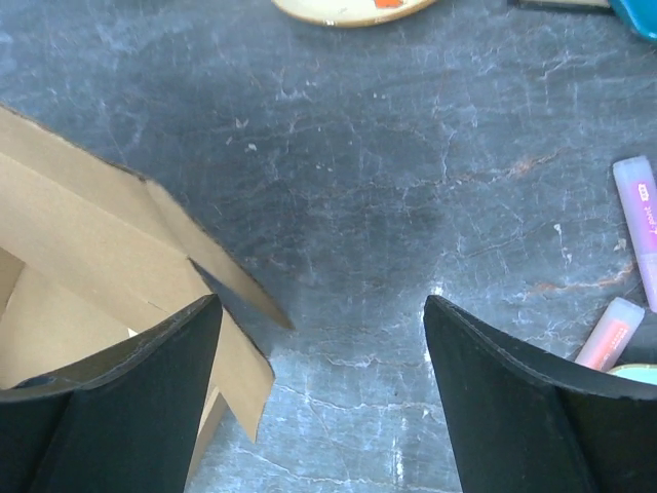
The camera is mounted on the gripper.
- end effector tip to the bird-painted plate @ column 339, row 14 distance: 276 mm
